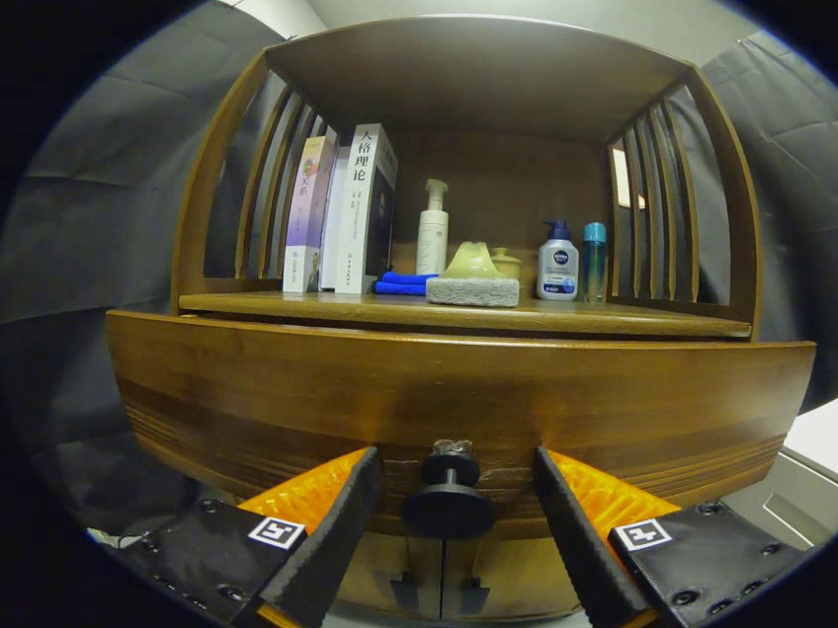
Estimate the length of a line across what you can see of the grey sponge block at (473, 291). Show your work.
Actual span ~ 6.5 cm
Edges: (426, 291), (518, 292)
Apparent span = sqrt((518 - 426)**2 + (292 - 291)**2) = 92 px
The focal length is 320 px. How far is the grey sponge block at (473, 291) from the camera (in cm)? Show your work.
Depth = focal length * actual span / apparent span = 320 * 6.5 / 92 = 22.6 cm
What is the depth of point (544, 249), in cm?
46.9
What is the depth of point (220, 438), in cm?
14.8
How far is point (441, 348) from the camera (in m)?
0.140
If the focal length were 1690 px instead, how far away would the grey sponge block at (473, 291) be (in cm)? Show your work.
Depth = focal length * actual span / apparent span = 1690 * 6.5 / 92 = 119.4 cm
